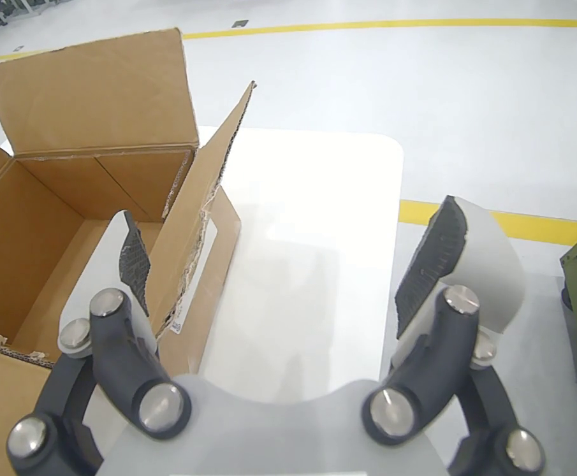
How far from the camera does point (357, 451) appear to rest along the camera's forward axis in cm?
5.7

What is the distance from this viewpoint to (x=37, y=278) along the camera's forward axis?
45.8 cm

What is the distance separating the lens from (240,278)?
0.43 meters

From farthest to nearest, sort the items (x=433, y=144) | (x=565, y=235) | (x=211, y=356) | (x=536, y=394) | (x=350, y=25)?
(x=350, y=25) > (x=433, y=144) > (x=565, y=235) > (x=536, y=394) > (x=211, y=356)

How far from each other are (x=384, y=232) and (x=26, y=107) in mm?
502

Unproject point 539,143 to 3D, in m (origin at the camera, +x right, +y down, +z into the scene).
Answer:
(1.054, -0.388, 1.201)

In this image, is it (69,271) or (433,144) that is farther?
(433,144)

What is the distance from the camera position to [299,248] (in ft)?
1.43

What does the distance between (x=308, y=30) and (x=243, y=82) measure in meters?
0.70

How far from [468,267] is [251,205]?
0.43 m

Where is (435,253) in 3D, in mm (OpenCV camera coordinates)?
(44, 5, 94)

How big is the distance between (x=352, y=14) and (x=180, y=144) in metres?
2.33

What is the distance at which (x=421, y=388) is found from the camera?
0.224ft

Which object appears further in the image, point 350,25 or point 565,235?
point 350,25

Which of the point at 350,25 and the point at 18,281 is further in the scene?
the point at 350,25

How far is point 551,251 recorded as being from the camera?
983mm

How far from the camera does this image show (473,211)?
0.09m

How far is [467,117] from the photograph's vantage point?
134.3 cm

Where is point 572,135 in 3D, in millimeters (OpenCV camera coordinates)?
(1208, -425, 1193)

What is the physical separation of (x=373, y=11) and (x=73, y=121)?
2.39 meters

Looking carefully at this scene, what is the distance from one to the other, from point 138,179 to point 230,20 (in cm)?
256.7

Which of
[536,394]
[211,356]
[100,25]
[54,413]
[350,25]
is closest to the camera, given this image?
[54,413]

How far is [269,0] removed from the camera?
2381 mm
